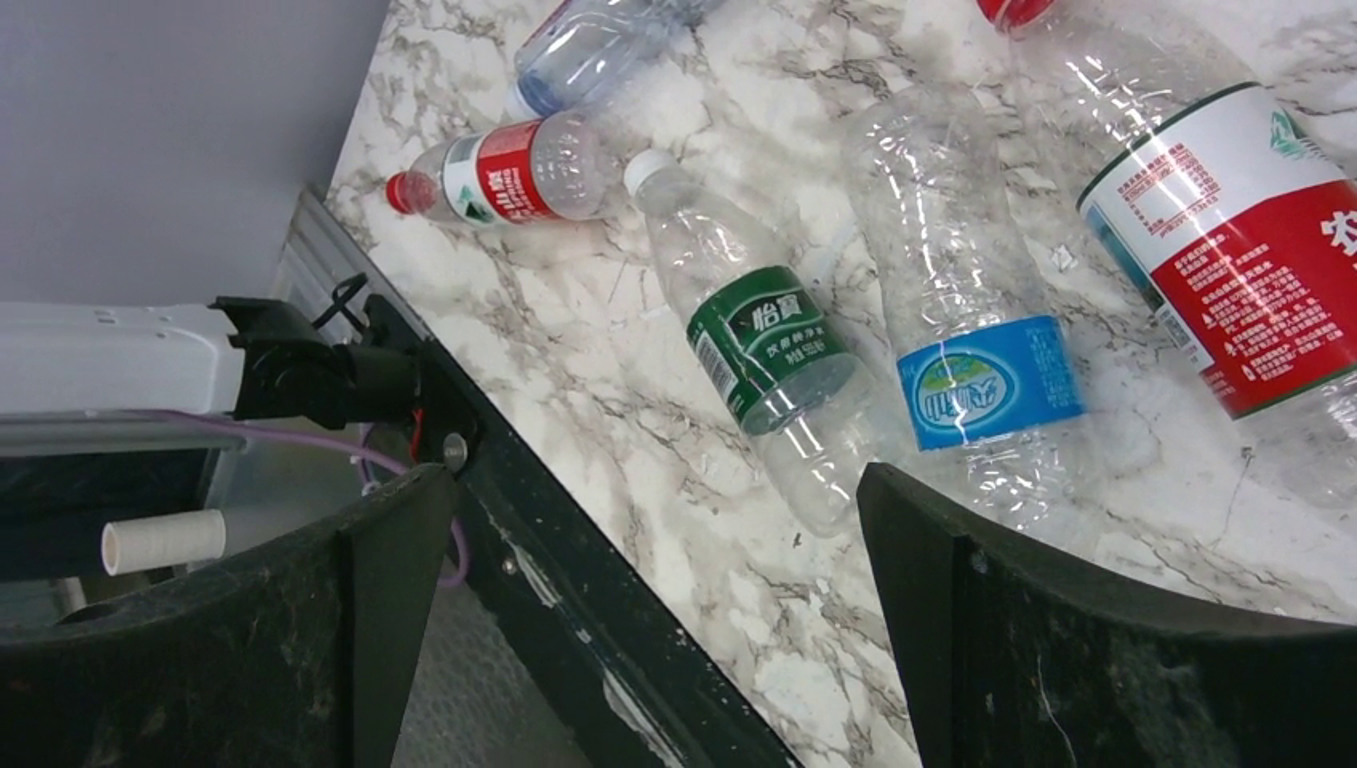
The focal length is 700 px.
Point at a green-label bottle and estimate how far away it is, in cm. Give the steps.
Pixel: (768, 352)
Edge pixels: (702, 367), (809, 294)
Size in the image = sqrt((809 - 702)^2 + (367 - 294)^2) = 130 px
Physical size: about 6.1 cm
Distance = focal length * physical size / size in the image = 700 * 6.1 / 130 = 32.8 cm
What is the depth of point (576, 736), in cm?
45.9
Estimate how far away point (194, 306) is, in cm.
45.2
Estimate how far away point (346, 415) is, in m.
0.508
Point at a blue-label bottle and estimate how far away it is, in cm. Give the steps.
Pixel: (976, 376)
Edge pixels: (975, 330), (1002, 435)
Size in the image = sqrt((1002 - 975)^2 + (435 - 330)^2) = 108 px
Physical size: about 4.0 cm
Distance = focal length * physical size / size in the image = 700 * 4.0 / 108 = 25.9 cm
